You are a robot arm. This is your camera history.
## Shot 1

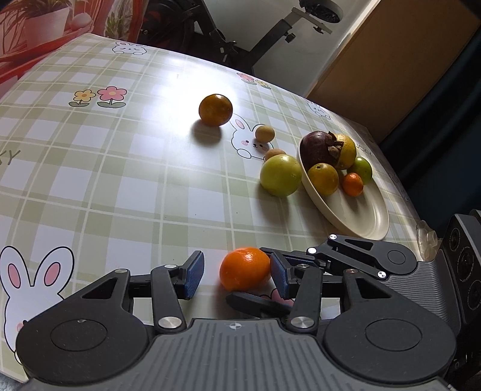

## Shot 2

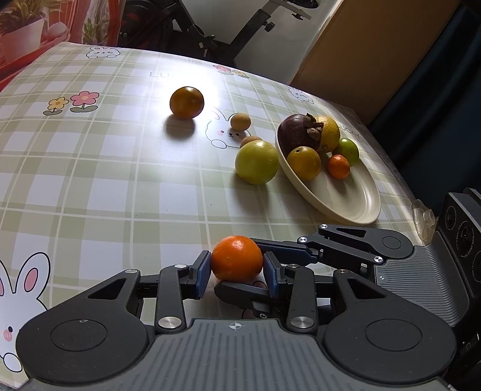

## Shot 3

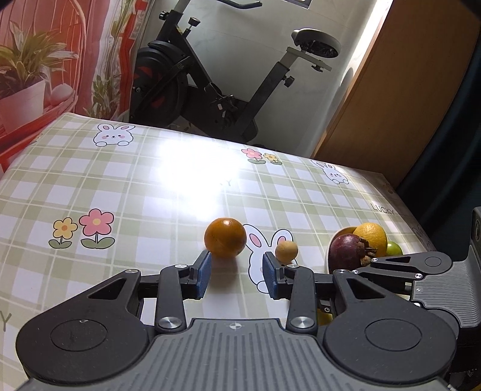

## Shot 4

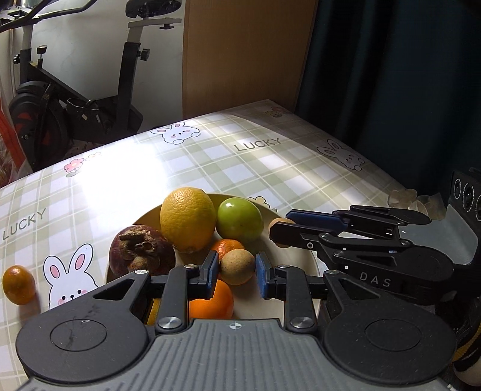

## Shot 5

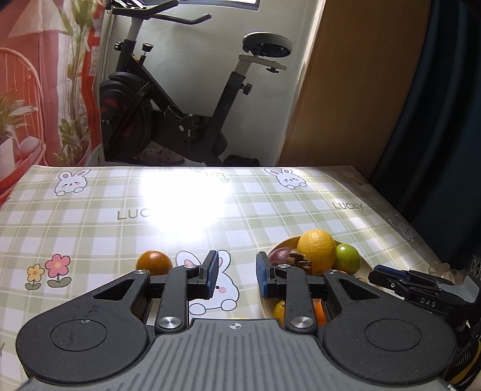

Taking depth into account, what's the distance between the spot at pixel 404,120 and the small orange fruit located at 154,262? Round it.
72 cm

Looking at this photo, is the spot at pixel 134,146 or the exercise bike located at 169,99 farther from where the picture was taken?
the spot at pixel 134,146

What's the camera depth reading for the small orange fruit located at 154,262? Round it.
23 cm

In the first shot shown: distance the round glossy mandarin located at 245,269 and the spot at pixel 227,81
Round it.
36 cm

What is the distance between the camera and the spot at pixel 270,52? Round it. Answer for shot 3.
102 cm

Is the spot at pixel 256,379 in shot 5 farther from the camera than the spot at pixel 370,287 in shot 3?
no

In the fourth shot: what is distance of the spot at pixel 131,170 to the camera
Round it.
31 cm

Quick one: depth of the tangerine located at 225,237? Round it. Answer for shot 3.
21 cm

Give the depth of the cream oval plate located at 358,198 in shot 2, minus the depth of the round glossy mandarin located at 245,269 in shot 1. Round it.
16 cm

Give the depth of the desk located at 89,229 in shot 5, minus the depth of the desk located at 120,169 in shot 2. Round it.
9 cm

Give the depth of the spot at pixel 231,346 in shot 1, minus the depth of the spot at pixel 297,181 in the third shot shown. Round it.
-35 cm

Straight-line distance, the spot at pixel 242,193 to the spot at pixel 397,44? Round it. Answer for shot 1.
71 cm

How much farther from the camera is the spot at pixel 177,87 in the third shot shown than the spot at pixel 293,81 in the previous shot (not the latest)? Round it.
43 cm

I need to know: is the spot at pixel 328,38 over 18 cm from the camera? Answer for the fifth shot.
yes

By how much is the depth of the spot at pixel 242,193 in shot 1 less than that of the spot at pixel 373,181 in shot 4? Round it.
11 cm

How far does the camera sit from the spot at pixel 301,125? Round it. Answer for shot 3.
124 cm

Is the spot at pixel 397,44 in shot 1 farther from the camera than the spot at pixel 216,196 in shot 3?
yes

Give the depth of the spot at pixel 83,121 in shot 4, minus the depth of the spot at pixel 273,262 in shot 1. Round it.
67 cm

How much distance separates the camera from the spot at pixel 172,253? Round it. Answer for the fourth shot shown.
18 cm

